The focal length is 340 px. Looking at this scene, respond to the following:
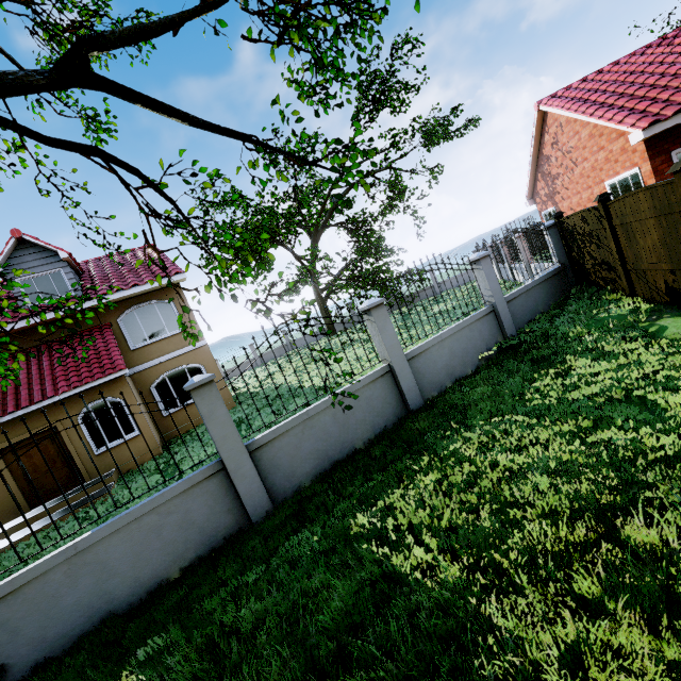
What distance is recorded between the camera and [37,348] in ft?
40.8

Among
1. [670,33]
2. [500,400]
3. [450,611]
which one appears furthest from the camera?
[670,33]

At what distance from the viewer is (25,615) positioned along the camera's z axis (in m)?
4.29

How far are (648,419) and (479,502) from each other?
240 cm

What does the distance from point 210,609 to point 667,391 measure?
253 inches

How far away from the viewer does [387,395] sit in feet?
23.4

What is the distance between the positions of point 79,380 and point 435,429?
1151cm

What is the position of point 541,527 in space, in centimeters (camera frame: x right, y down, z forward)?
(193, 180, 327)

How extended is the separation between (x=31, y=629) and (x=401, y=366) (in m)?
6.72

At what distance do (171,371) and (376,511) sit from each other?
1252 cm

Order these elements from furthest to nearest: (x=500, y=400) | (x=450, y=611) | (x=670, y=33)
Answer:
(x=670, y=33) > (x=500, y=400) > (x=450, y=611)

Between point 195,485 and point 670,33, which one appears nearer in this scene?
point 195,485

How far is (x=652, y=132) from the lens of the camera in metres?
8.98

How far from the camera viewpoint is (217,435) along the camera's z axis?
5.42 metres

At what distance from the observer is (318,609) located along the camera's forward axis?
3.30 m

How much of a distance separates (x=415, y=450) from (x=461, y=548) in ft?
7.13

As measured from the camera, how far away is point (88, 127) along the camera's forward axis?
7.79 meters

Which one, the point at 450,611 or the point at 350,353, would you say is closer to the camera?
the point at 450,611

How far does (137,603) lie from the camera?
484 centimetres

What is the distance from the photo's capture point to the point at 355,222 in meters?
30.0

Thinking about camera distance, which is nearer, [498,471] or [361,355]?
[498,471]

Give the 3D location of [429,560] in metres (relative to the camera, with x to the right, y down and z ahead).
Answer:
(0.90, 2.22, 3.44)

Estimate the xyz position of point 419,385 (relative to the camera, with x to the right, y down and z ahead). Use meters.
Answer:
(1.76, 1.00, 7.55)
